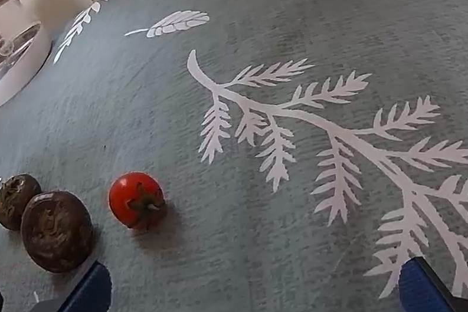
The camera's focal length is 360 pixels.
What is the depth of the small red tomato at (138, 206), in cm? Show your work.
Real size ≈ 2.8 cm
Opposite edges: (127, 173), (146, 229)
Size in pixels = √((146 - 127)² + (229 - 173)²) = 59 px
Depth = focal length · real size / size in pixels = 360 · 2.8 / 59 = 17.1 cm
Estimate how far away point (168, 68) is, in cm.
25.7
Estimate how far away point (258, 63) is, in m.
0.220
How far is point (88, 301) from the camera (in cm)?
9.2
